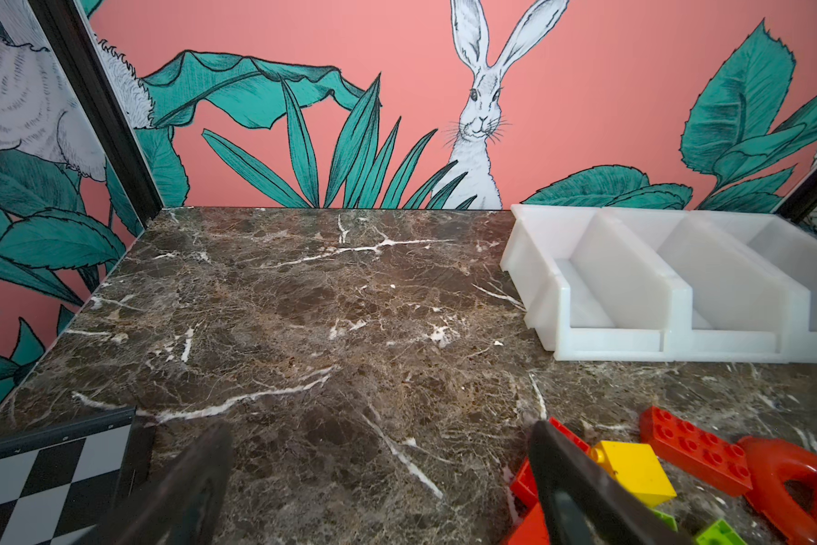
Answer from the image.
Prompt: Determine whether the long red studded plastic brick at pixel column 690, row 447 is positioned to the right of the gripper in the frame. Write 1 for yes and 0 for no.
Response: 1

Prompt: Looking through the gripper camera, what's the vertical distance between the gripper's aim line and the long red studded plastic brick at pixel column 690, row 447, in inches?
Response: 5.9 down

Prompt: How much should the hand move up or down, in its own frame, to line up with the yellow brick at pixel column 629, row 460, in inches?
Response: 5.5 down

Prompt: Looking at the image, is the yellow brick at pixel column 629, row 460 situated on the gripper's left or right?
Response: right

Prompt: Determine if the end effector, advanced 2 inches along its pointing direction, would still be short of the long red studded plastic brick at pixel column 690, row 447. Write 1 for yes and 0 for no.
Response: 1

